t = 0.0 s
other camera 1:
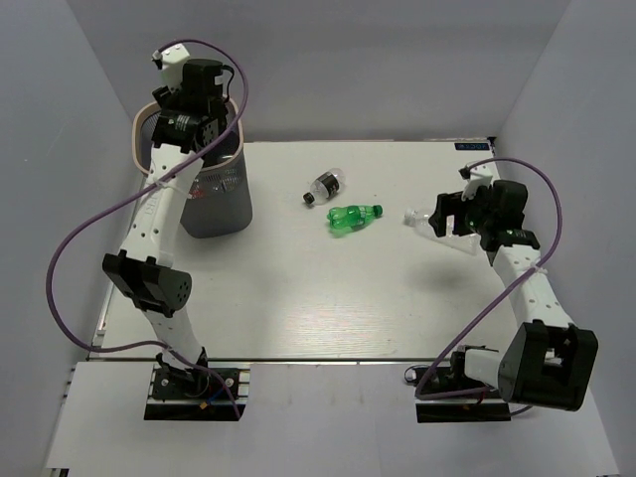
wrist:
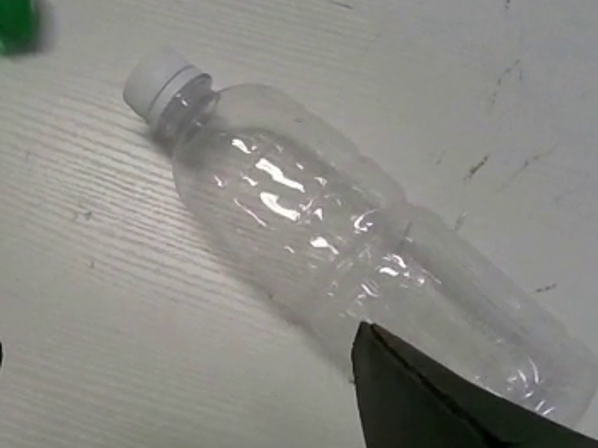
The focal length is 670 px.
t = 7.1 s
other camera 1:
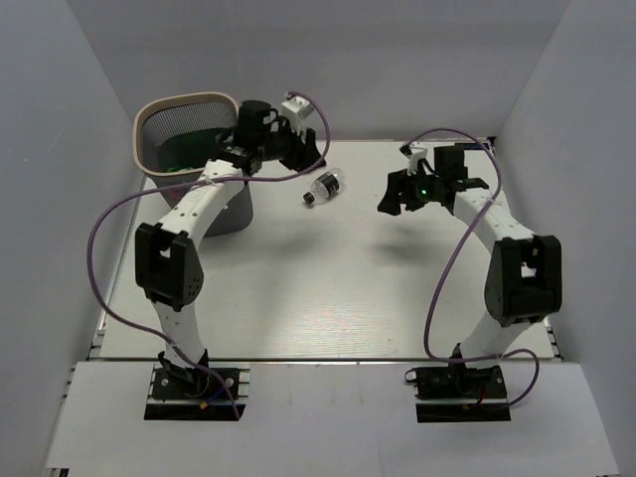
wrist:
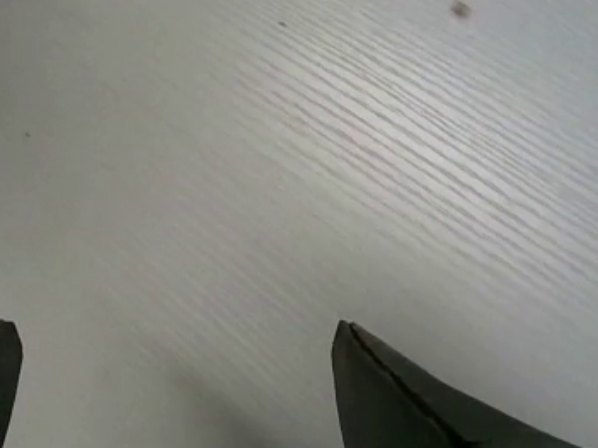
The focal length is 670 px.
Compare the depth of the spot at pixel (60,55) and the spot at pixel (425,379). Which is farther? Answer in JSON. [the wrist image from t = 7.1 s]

{"value": "spot at pixel (60,55)"}

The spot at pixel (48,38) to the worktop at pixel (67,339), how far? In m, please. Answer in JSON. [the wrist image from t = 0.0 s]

{"value_m": 0.144}

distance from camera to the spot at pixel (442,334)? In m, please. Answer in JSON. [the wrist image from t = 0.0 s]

{"value_m": 0.297}

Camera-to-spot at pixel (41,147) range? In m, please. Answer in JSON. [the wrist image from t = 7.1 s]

{"value_m": 0.288}

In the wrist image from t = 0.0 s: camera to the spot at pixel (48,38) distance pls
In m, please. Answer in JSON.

{"value_m": 0.310}

